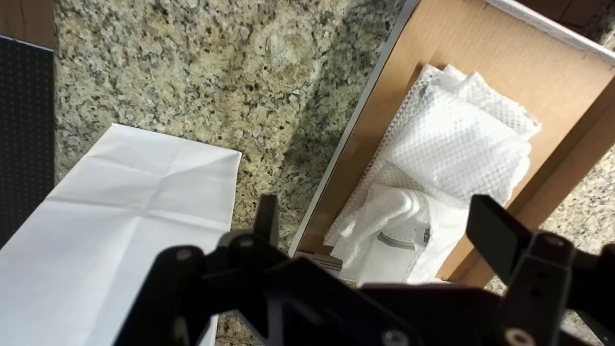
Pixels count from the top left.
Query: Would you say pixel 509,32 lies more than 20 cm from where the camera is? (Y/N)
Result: Y
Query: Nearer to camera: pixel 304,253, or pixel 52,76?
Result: pixel 52,76
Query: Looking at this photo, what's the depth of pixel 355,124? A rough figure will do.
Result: 43 cm
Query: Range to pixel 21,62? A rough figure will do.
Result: 36 cm
